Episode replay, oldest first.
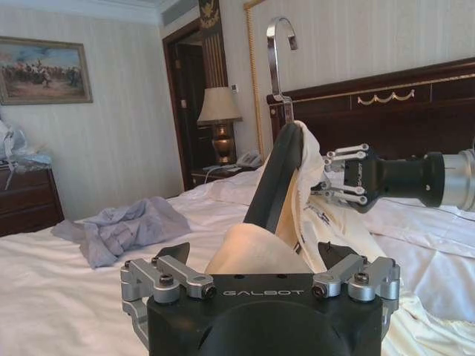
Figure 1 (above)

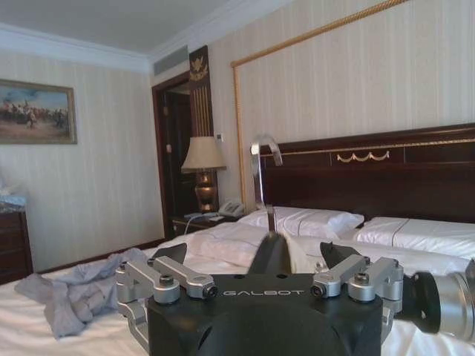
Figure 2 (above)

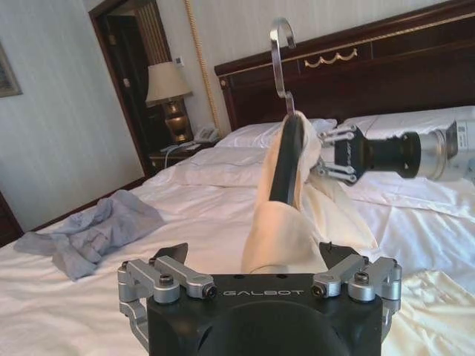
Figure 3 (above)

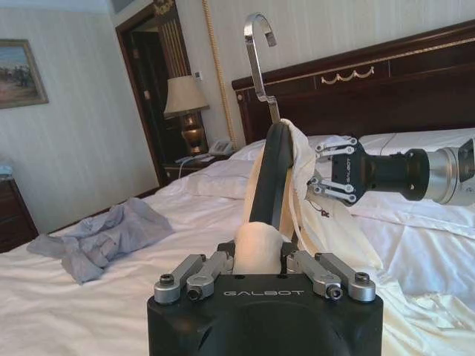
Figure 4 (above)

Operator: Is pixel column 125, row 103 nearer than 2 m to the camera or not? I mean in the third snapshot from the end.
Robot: no
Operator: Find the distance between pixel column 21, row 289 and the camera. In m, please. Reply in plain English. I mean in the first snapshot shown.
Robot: Estimated at 0.8 m.
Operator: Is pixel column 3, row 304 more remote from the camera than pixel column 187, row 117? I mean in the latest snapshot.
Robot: no
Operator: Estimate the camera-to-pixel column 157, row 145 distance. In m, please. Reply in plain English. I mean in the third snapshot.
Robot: The depth is 3.8 m.
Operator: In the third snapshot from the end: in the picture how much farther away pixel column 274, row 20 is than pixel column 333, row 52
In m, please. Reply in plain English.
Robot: Around 0.3 m, I think.
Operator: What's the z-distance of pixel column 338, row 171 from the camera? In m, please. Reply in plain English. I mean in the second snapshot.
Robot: I'd estimate 2.1 m.
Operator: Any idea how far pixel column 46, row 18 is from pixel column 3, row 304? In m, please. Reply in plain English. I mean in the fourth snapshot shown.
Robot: I get 3.2 m.
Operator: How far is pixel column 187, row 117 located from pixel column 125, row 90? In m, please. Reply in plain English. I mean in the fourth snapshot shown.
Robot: 1.3 m
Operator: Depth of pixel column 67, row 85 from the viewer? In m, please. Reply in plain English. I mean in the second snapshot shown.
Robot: It's 3.1 m away.
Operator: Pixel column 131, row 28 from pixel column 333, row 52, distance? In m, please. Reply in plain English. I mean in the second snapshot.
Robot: It's about 2.1 m.
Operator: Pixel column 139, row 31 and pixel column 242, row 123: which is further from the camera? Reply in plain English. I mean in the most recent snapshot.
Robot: Pixel column 139, row 31 is farther.
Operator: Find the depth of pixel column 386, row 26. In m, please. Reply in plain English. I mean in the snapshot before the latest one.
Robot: Roughly 1.6 m from the viewpoint.
